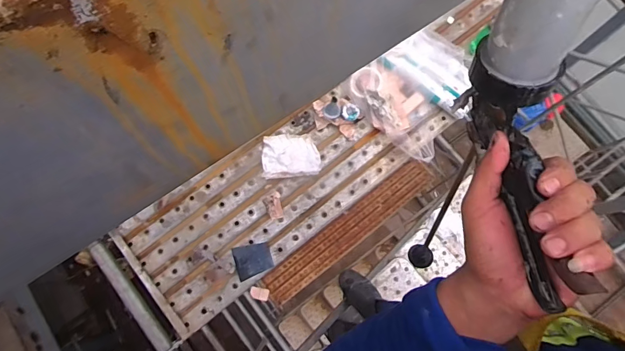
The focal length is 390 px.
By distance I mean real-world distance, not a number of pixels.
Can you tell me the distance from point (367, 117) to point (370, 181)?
0.19m

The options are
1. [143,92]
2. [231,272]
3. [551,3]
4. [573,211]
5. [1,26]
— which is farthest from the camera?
[231,272]

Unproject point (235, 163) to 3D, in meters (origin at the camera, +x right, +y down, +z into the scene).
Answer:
(-0.218, -0.033, 1.100)

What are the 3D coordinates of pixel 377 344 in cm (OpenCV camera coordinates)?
(6.0, 15.5, 35.5)

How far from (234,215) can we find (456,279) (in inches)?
31.85

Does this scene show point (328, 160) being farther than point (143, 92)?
Yes

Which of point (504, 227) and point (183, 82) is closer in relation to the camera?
point (183, 82)

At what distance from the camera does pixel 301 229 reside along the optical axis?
1056 mm

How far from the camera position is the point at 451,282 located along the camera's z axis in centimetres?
32.6

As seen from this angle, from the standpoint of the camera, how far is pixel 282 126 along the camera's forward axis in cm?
113.2

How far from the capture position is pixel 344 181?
1.09m

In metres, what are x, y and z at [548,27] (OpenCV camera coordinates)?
(0.147, -0.092, 0.242)

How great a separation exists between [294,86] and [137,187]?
5.84 inches

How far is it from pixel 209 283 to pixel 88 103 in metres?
0.91

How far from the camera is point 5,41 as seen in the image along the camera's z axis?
0.448ft

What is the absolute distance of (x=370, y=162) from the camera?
109.7 centimetres

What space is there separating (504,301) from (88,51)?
12.36 inches

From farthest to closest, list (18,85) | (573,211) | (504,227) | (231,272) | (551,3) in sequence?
1. (231,272)
2. (504,227)
3. (573,211)
4. (551,3)
5. (18,85)

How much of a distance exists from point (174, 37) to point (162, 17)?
1.6 cm

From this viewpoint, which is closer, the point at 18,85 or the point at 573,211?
the point at 18,85

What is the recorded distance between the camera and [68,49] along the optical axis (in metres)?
0.15

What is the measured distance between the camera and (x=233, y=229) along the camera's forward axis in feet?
3.43

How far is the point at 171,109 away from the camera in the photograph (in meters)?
0.24
